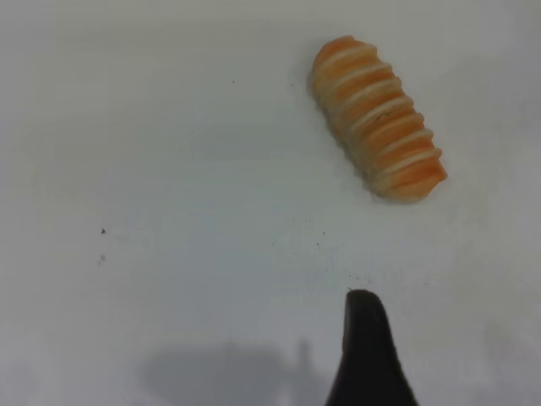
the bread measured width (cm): 6.4
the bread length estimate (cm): 14.6
